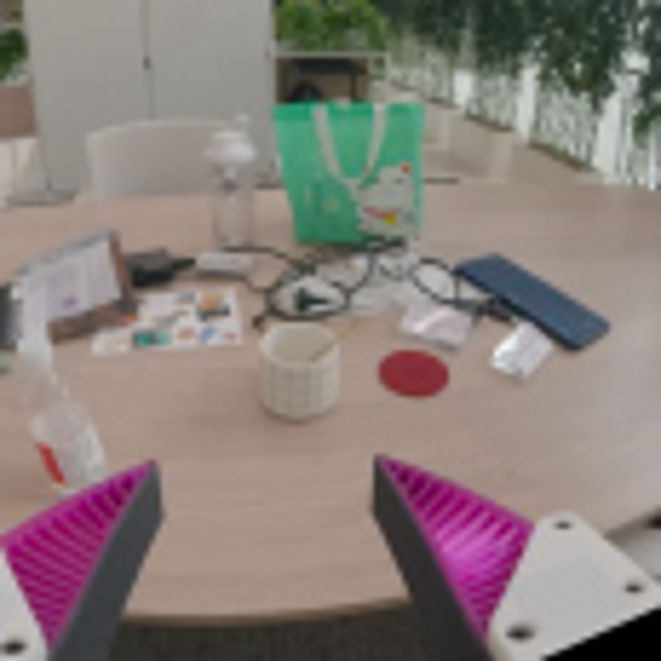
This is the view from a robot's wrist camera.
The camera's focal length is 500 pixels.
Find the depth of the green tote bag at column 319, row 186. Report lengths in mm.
885
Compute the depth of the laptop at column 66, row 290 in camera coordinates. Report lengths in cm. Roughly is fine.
72
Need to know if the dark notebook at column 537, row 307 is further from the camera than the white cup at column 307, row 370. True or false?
True
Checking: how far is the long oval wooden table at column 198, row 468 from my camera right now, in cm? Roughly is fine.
49
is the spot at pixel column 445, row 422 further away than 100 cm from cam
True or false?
False
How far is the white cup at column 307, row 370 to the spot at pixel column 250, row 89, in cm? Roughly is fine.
277
